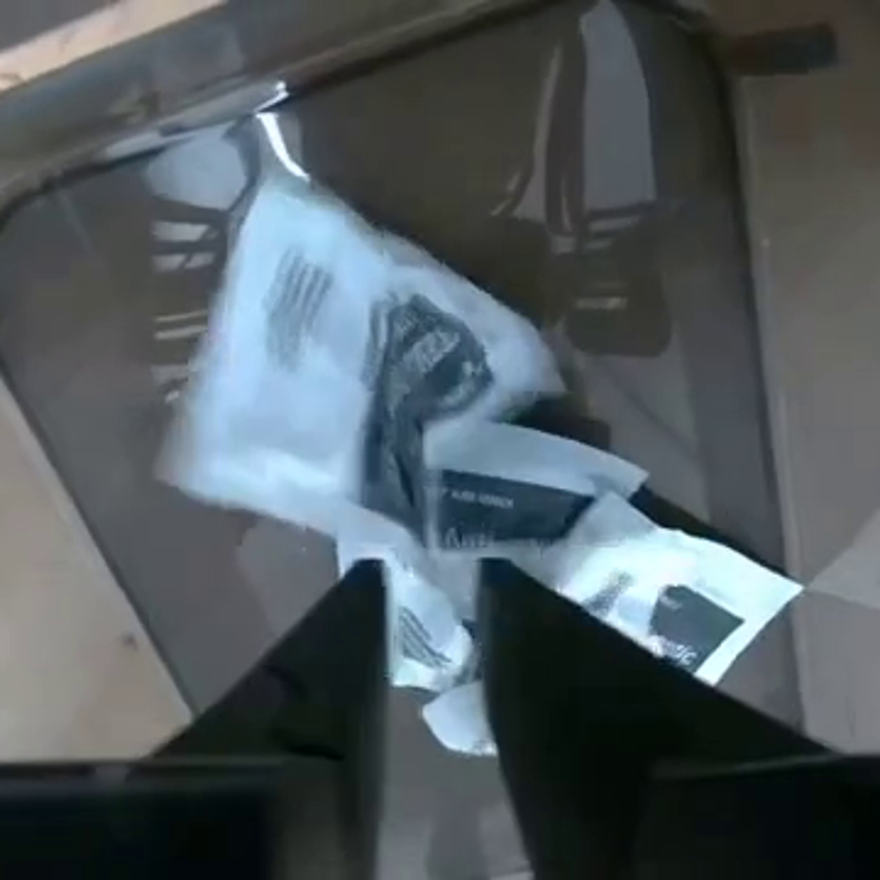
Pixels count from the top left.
What move in the plane normal to the approach direction makes the tool tip face the smoky bin at 52,343 head-on? Roughly is fine. Don't use digits.
Answer: left fifty-nine millimetres; up twenty-eight millimetres
Would the hand remain short of the smoky bin at 52,343 following a 10 millimetres forward move along its axis? (yes/no)
Answer: yes
